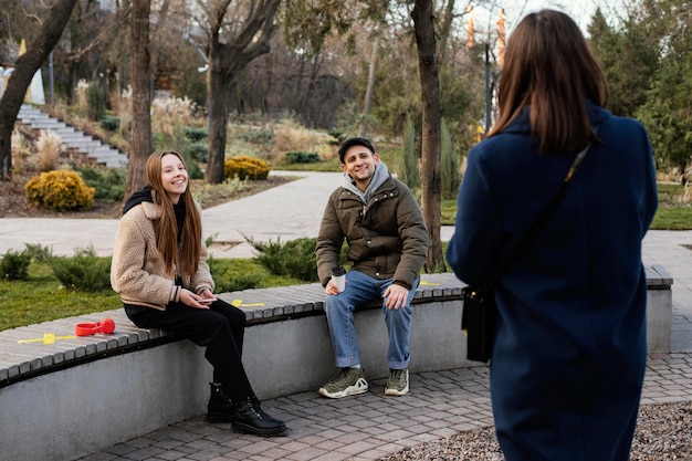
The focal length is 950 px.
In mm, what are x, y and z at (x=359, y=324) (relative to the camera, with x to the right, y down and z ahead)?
(84, 570, 5770)

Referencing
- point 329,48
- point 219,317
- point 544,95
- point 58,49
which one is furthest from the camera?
point 329,48

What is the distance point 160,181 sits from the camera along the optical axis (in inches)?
193

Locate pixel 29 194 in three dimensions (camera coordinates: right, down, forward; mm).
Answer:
(-5651, -651, 16984)

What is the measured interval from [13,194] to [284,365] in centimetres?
1440

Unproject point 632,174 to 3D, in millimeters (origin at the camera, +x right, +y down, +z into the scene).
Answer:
(709, -139, 2354)

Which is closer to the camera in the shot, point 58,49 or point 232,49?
point 232,49

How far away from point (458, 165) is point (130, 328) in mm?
15734

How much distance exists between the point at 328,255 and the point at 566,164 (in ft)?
11.2

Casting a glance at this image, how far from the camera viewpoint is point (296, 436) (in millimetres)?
4758

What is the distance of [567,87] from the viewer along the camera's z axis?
2.30m

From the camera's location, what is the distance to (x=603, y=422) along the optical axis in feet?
7.86

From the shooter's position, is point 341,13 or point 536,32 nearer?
point 536,32

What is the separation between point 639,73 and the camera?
1163 inches

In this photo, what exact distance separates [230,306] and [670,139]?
19294 millimetres

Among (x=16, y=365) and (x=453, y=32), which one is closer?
(x=16, y=365)

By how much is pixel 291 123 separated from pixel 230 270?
30073 millimetres

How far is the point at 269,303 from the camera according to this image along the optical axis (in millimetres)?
5465

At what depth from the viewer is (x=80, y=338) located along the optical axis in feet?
15.0

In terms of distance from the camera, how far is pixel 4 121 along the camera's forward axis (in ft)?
61.7

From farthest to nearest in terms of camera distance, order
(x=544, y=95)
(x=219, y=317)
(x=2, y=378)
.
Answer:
(x=219, y=317), (x=2, y=378), (x=544, y=95)

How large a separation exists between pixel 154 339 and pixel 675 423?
2654 mm

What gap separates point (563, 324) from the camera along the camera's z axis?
2299 millimetres
